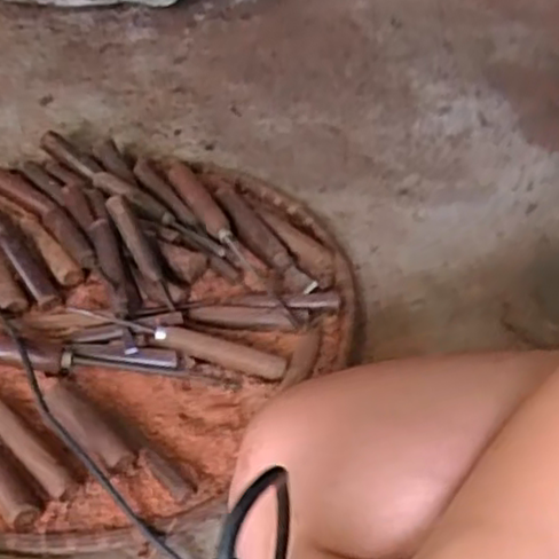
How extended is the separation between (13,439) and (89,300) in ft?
0.584

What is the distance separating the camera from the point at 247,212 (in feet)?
2.861

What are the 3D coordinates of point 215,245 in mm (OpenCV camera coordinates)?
(-66, -34, 815)

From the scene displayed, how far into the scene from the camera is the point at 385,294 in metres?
0.827

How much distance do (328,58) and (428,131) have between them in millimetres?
210

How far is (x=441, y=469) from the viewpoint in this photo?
0.422m

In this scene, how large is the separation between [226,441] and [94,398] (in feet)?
0.405

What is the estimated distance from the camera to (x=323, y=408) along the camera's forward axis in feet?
1.556

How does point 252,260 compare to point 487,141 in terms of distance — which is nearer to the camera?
point 252,260

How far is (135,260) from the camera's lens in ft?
2.502

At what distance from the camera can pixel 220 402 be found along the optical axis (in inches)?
27.11

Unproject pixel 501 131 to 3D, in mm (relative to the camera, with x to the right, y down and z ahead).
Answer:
(273, -183, 1037)

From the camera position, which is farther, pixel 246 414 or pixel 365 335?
pixel 365 335

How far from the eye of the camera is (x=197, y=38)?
1144 mm

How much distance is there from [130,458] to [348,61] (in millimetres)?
711

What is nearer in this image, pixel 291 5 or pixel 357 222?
pixel 357 222

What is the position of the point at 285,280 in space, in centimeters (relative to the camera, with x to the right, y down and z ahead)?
(0.5, 0.1, 80.9)

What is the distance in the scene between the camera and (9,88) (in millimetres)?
1029

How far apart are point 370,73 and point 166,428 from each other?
0.640m

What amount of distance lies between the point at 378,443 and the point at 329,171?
559 mm

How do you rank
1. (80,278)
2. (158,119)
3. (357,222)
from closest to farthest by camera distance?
(80,278) < (357,222) < (158,119)

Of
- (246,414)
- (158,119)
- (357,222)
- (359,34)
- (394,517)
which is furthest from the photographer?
(359,34)

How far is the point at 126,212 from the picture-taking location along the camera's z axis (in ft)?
2.521
